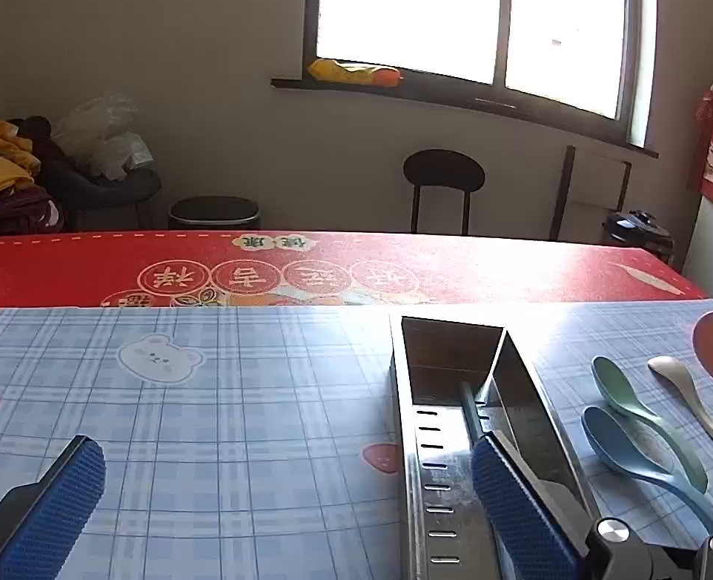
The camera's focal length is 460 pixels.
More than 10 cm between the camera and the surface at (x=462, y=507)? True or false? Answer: true
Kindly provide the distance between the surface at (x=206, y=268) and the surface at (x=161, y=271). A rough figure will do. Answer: 5 cm
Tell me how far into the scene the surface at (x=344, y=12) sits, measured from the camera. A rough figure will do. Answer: 123 cm
